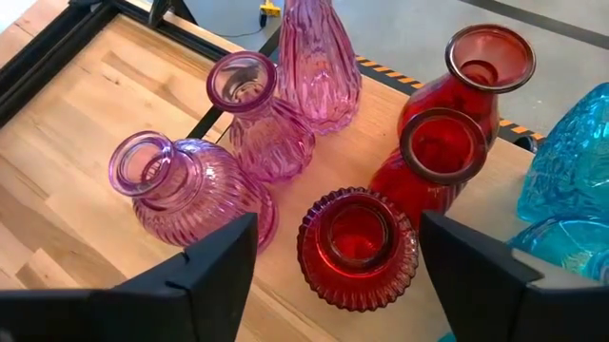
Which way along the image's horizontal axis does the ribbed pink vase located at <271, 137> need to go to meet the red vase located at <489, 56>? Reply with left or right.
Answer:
right
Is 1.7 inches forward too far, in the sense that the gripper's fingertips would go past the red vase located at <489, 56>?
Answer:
no
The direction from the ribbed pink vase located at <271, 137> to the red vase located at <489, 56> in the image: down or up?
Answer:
up
